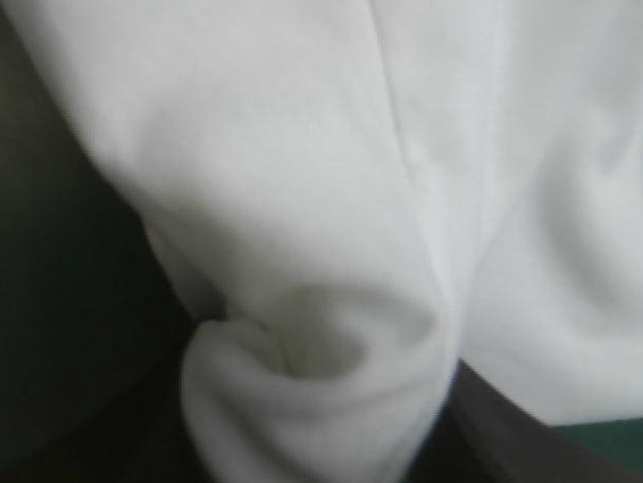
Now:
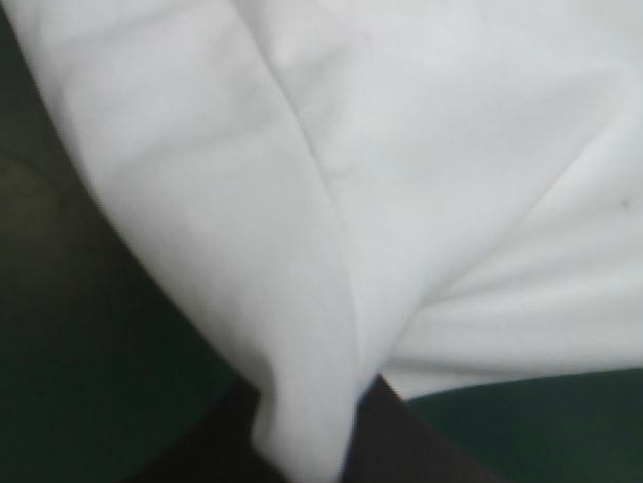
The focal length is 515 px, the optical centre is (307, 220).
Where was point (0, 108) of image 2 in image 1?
out of view
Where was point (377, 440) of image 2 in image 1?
on the gripper
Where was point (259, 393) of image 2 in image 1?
on the gripper
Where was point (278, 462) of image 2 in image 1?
on the gripper
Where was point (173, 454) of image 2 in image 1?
on the gripper
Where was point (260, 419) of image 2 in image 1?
on the gripper
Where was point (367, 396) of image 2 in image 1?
on the gripper
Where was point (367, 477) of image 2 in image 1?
on the gripper
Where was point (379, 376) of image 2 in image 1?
on the gripper
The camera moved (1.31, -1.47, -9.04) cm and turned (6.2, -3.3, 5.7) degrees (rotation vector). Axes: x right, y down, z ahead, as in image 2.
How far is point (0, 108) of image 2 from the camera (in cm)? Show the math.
Match in image 1: out of view, so can't triangulate
Depth ≈ 17.3 cm
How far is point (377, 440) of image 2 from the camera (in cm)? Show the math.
Match in image 1: it moves with the camera, so can't triangulate
Depth ≈ 7.1 cm
